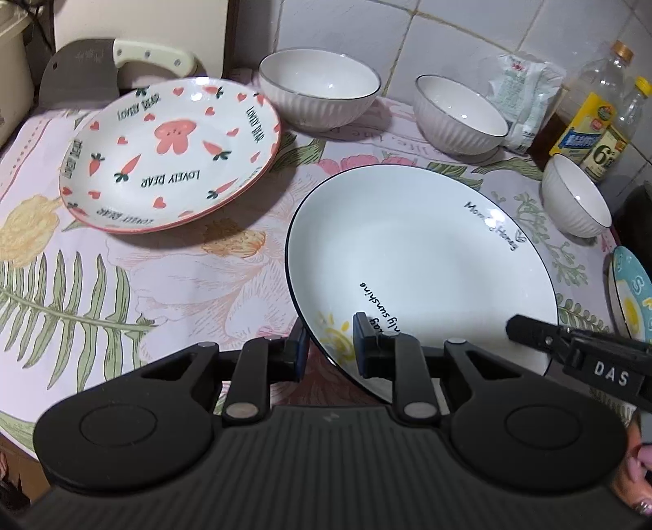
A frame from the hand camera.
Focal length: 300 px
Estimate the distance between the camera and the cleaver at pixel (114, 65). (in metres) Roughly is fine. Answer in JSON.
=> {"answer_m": 0.23}
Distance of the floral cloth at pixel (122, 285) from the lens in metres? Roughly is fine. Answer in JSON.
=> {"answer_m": 0.17}
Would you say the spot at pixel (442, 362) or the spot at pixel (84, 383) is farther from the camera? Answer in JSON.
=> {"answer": "spot at pixel (84, 383)"}
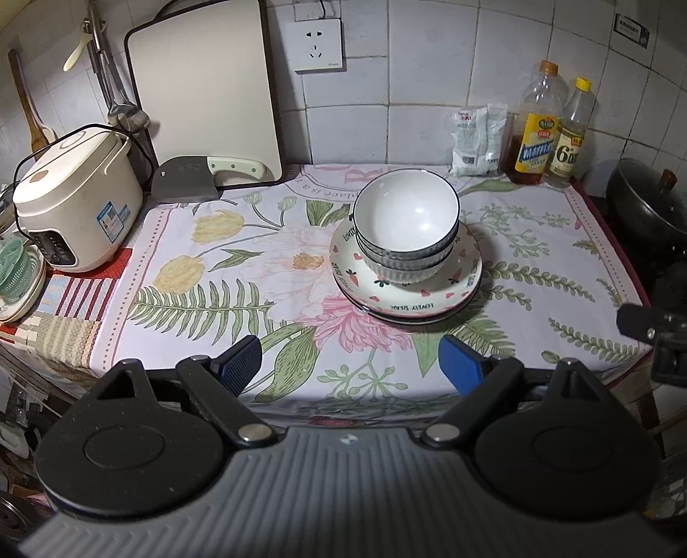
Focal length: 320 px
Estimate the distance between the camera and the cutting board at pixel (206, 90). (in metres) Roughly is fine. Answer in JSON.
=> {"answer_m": 0.45}
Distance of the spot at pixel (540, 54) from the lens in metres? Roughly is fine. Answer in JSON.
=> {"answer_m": 0.41}
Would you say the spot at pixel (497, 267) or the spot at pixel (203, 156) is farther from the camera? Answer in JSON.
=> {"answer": "spot at pixel (203, 156)"}
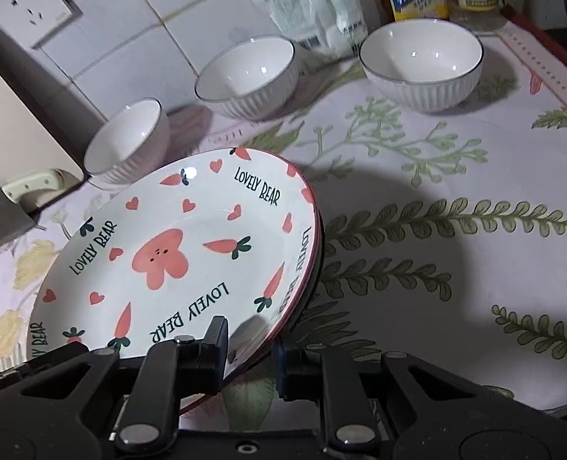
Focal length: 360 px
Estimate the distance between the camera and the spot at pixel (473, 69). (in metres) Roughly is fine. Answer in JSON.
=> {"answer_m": 0.25}
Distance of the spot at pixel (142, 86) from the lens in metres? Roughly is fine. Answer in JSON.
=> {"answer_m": 0.44}
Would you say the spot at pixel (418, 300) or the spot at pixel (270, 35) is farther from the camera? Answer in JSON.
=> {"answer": "spot at pixel (270, 35)"}
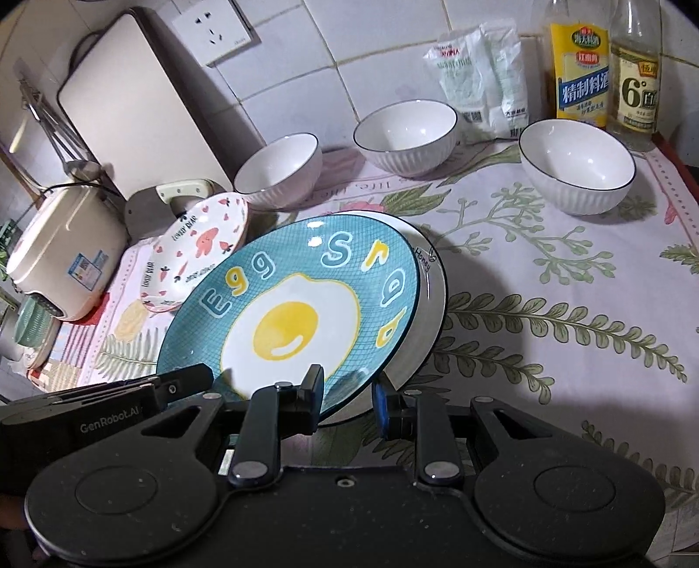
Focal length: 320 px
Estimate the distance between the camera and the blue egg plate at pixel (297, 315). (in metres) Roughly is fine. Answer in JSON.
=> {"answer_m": 0.22}
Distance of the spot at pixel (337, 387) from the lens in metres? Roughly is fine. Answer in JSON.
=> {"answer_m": 0.15}
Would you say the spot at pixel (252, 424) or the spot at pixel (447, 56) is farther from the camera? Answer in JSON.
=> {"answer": "spot at pixel (447, 56)"}
